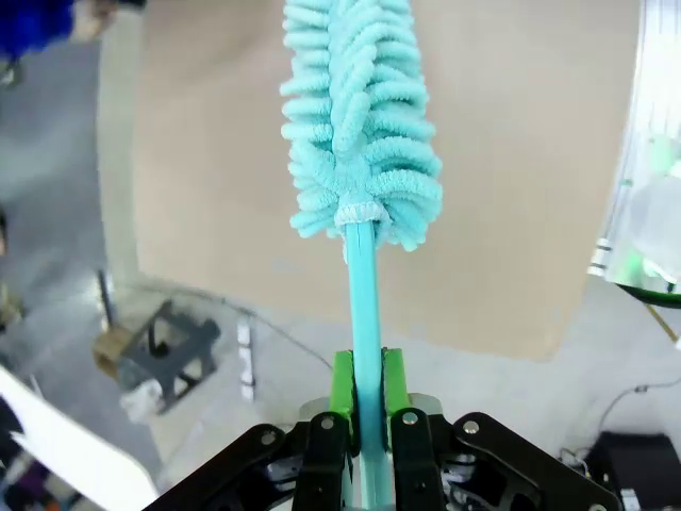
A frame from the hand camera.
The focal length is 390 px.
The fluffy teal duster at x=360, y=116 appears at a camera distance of 0.12 meters.
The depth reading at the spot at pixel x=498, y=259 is 0.41 meters.
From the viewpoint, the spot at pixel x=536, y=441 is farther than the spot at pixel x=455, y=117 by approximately 1.16 meters.
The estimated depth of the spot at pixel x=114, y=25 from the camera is 1.24 meters.
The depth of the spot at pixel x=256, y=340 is 1.68 meters.
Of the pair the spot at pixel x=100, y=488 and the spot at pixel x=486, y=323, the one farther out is the spot at pixel x=100, y=488.
